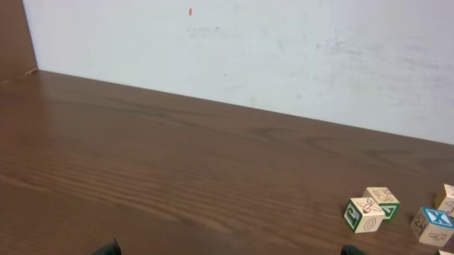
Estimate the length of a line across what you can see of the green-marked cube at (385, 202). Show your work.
True size ≈ 4.2 cm
Edges: (370, 187), (395, 213)
Size in pixels = √((395 − 370)² + (213 − 187)²) = 36 px
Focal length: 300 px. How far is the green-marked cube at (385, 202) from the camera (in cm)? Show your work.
Distance = focal length × true size / size in pixels = 300 × 4.2 / 36 = 35.0 cm
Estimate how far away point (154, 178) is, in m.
0.387
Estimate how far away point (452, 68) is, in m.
0.505
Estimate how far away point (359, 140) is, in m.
0.542
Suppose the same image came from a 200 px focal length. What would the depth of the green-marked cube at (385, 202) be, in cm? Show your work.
Distance = focal length × true size / size in pixels = 200 × 4.2 / 36 = 23.3 cm
